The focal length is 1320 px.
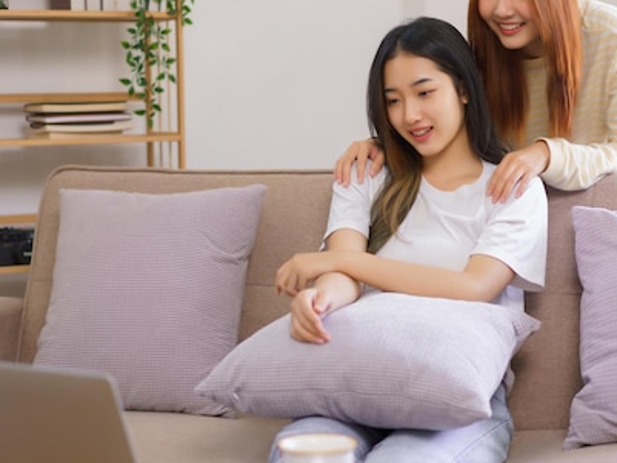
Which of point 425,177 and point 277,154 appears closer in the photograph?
point 425,177

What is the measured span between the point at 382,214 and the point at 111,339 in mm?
534

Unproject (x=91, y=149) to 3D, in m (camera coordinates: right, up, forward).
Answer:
(-0.67, 0.25, 4.08)

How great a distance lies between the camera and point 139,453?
2.11 m

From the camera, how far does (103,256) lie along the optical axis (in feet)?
7.97

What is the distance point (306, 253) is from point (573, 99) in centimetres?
61

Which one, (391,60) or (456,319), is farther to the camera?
(391,60)

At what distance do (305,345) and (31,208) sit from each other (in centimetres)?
222

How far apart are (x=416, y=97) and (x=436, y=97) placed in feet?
0.11

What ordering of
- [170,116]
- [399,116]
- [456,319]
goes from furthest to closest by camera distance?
[170,116] > [399,116] > [456,319]

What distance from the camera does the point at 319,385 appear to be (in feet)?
6.34

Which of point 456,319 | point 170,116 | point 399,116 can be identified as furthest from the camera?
point 170,116

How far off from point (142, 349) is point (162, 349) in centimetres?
4

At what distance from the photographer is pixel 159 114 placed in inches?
163

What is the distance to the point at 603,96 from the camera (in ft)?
8.49

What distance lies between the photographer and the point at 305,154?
439cm

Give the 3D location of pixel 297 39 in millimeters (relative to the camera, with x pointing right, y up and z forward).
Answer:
(-36, 638, 4361)

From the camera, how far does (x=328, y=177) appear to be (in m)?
2.53

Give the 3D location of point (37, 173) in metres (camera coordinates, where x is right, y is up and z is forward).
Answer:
(-0.83, 0.18, 4.03)

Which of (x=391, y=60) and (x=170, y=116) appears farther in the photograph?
(x=170, y=116)

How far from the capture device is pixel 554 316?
2299 mm

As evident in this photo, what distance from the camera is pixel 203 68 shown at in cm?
427

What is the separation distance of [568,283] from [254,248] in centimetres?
60
